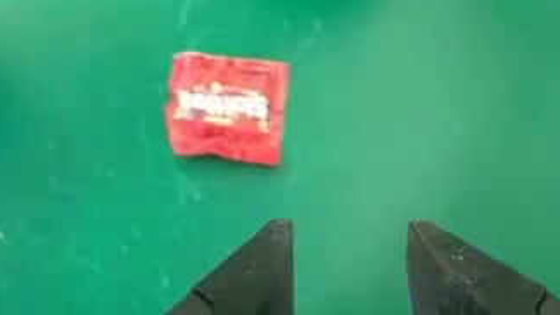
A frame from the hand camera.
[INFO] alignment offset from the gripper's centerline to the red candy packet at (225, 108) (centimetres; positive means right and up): -6.2, -4.8
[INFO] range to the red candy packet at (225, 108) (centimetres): 37.5
